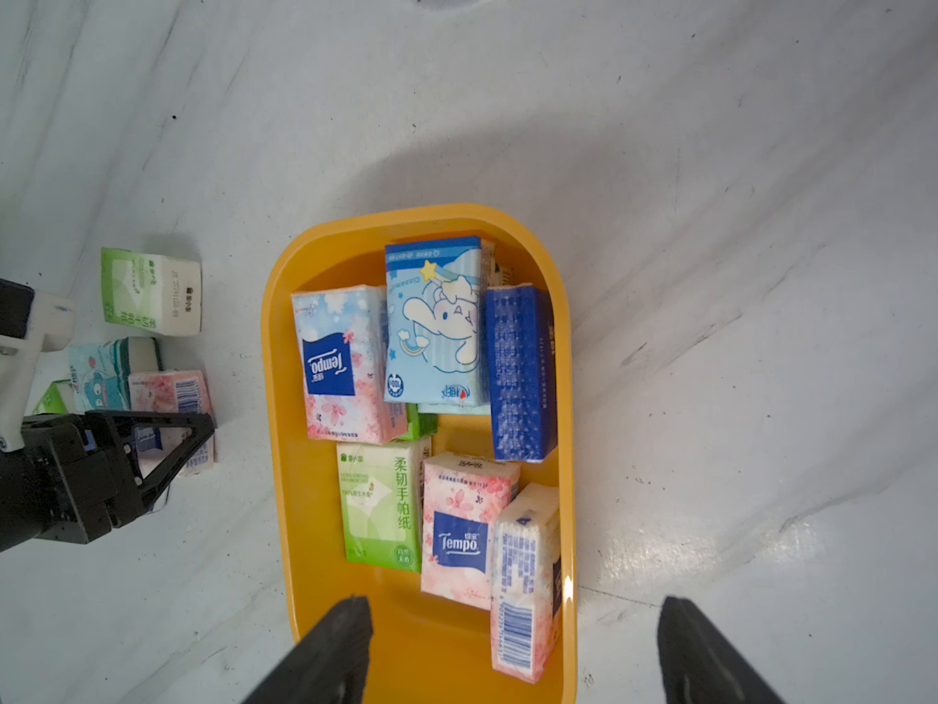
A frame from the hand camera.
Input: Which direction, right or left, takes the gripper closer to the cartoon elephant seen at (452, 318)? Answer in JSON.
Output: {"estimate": "left"}
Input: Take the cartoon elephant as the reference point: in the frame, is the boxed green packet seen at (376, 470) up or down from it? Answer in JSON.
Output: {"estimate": "down"}
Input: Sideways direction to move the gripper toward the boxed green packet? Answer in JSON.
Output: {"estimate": "left"}
